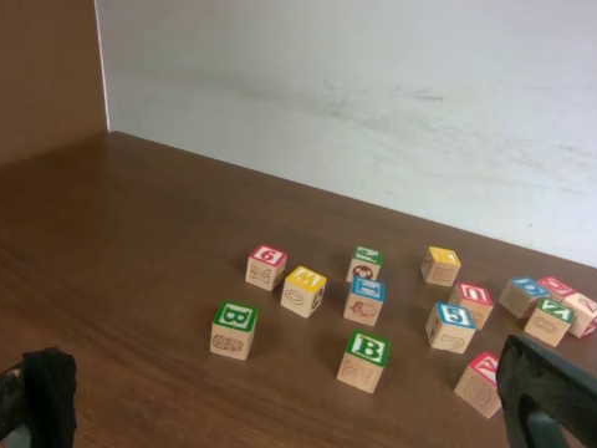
- In gripper-forward terms, how far away is the block at (x=366, y=355) from the tips?
(A) 8.4 centimeters (B) 29.2 centimeters (C) 15.7 centimeters
- (C) 15.7 centimeters
- Robot, how far forward along the gripper's axis is the wooden cube at (x=452, y=324) from your fingertips?
(A) 20.6 centimeters (B) 45.0 centimeters
- (A) 20.6 centimeters
- Estimate how far the wooden cube at (x=452, y=324) sits to the left or right of the gripper tips.
(A) right by 15.4 centimeters (B) left by 15.4 centimeters
- (A) right by 15.4 centimeters
- So is the block at (x=366, y=355) left of the fingers, or right of them?
(A) right (B) left
- (A) right
